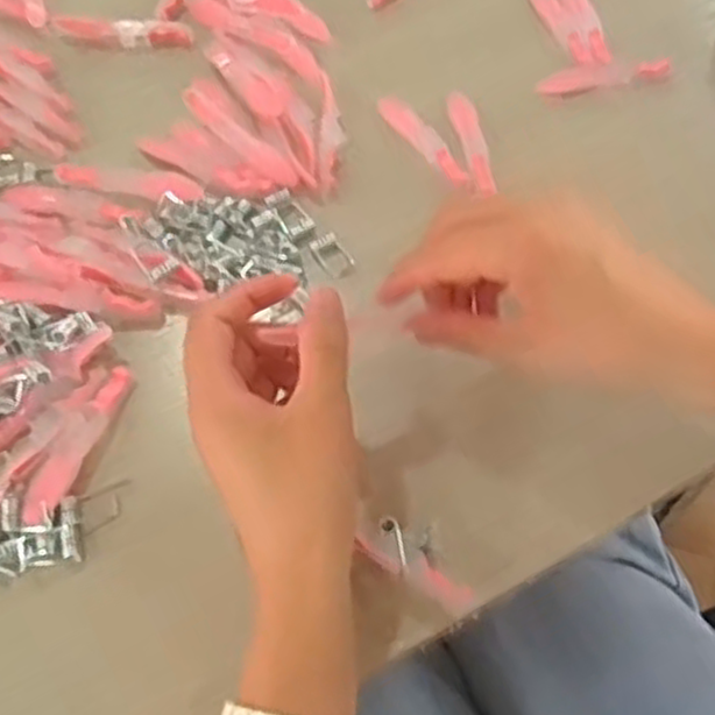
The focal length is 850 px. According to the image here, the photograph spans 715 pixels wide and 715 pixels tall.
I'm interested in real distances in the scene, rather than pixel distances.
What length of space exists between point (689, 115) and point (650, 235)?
0.07 m

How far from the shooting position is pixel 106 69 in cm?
49.9

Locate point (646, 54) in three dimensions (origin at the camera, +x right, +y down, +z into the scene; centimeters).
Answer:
(16.6, -17.4, 47.1)

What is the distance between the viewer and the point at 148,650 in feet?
1.15

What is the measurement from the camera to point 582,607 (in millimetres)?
390

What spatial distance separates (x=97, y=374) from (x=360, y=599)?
0.16m

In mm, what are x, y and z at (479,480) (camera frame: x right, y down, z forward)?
(54, 54, 366)

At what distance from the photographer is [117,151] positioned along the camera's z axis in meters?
0.47

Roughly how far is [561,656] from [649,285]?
0.608 feet

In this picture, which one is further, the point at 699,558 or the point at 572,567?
the point at 699,558

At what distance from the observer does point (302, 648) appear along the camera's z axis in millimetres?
298

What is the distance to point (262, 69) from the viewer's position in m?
0.48

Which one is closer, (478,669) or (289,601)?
(289,601)

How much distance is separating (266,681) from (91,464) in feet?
0.46

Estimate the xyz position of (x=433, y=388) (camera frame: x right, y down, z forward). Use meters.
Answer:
(0.036, 0.014, 0.389)

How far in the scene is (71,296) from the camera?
16.34 inches

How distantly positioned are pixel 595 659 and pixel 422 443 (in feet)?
0.43

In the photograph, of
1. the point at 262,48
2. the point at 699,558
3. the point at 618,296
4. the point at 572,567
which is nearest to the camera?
the point at 618,296

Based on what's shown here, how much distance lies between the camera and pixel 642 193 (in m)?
0.50

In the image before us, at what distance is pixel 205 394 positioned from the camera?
31.8 centimetres

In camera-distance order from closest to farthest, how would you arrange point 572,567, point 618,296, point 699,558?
point 618,296, point 572,567, point 699,558

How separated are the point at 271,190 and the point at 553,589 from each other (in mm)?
243

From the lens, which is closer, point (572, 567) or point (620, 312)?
point (620, 312)
